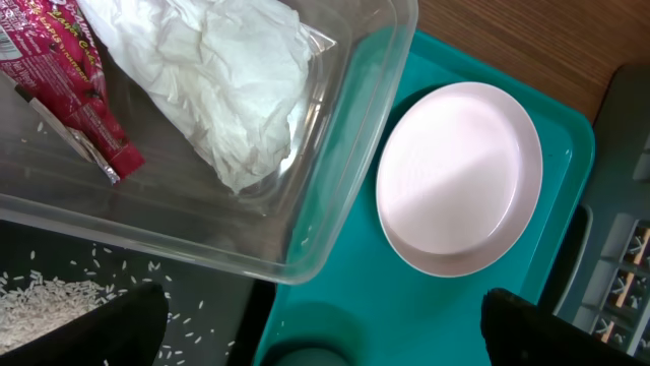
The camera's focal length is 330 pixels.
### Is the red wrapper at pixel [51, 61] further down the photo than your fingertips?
no

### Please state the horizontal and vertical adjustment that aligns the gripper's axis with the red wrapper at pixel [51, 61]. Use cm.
16.2 centimeters left, 5.2 centimeters up

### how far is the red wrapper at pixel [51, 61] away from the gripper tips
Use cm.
21.7 centimeters

